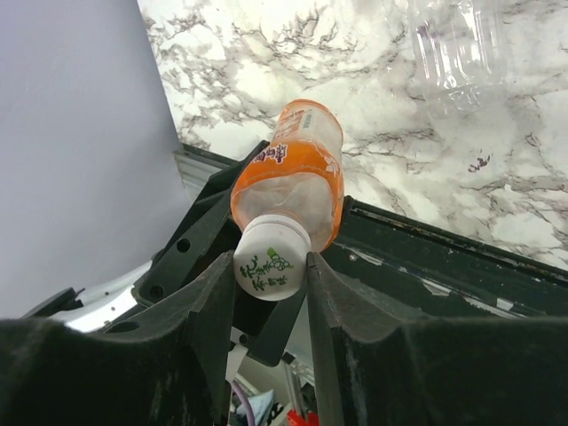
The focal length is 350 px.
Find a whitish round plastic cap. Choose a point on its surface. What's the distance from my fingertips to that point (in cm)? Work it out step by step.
Where the fingertips would meet: pixel (273, 261), depth: about 14.9 cm
Whitish round plastic cap: pixel (271, 253), depth: about 13.4 cm
Ahead = object depth - fingertip depth = 13.4 - 14.9 = -1.5 cm
Right of the fingertips: about 0.0 cm
Down from the fingertips: about -0.5 cm
Distance = sqrt(ahead^2 + right^2 + down^2) = sqrt((-1.5)^2 + 0.0^2 + (-0.5)^2) = 1.6 cm
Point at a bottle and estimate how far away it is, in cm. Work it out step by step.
Location: (287, 195)
Edge pixels: (243, 171), (337, 233)
Span in pixels = sqrt((337 - 243)^2 + (233 - 171)^2) = 113 px
True span: about 5.8 cm
Distance = focal length * true span / span in pixels = 350 * 5.8 / 113 = 18.0 cm
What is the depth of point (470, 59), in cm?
30.2
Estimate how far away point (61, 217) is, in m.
0.651
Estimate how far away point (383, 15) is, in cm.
33.3
